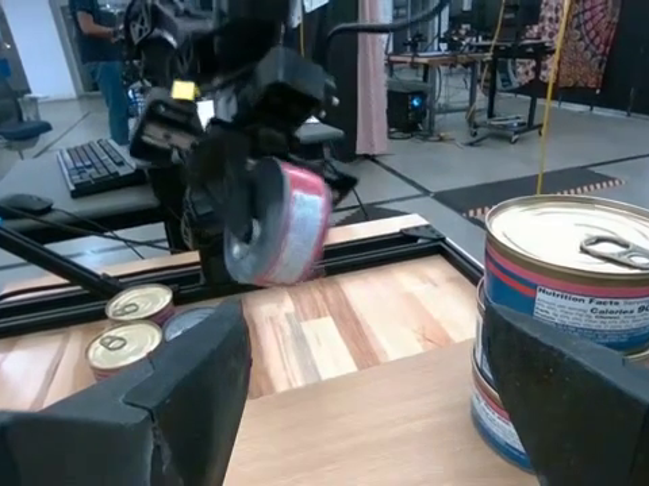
Where's the blue-and-red-labelled round tin at <590, 257> relative to the claw, left or right? Answer in JSON.
=> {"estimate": "right"}
Distance of the blue-and-red-labelled round tin at <590, 257> from the lens? Give it in m. Answer in JSON.
=> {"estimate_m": 0.182}
